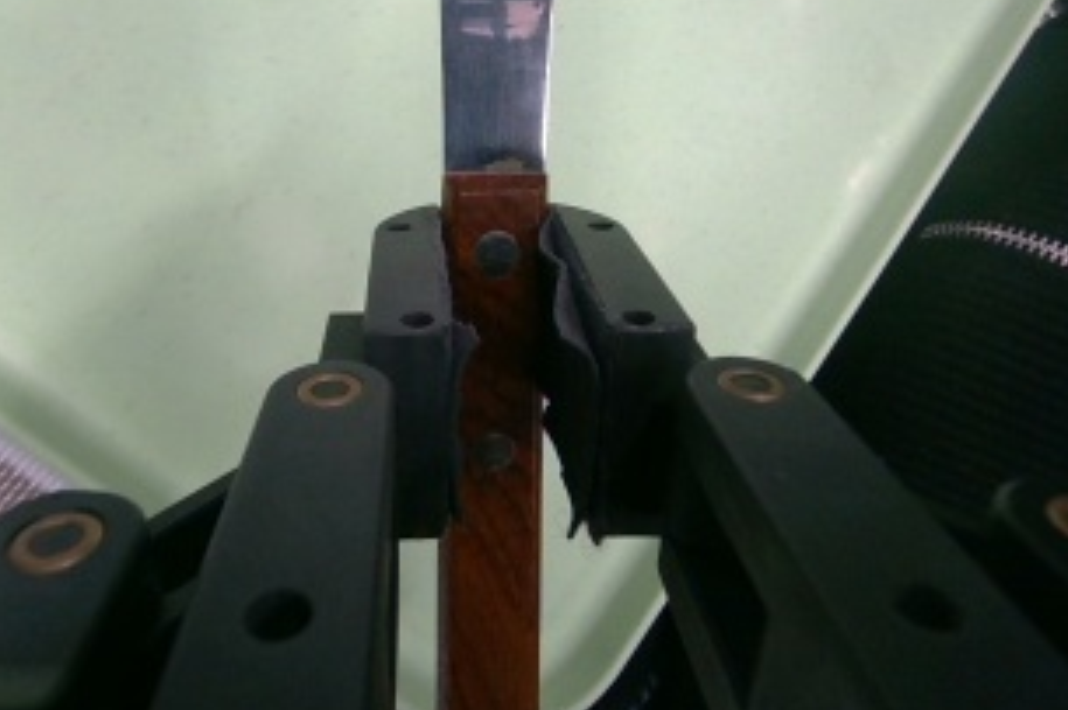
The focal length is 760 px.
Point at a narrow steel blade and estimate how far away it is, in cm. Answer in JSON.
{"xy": [481, 1], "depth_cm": 9.0}
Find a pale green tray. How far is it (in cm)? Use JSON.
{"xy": [71, 99], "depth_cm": 14.7}
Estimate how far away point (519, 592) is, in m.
0.103
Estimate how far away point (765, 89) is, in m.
0.201
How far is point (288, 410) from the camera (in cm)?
7.1
